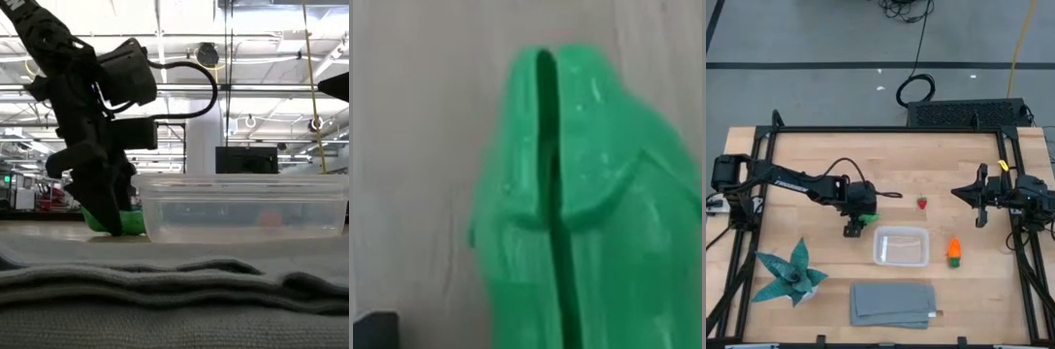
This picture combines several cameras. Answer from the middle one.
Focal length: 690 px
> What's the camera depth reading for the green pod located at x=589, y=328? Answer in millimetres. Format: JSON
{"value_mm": 81}
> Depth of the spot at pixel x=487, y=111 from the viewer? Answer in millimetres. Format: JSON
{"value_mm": 107}
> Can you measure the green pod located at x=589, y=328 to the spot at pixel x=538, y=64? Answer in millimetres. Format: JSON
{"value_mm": 34}
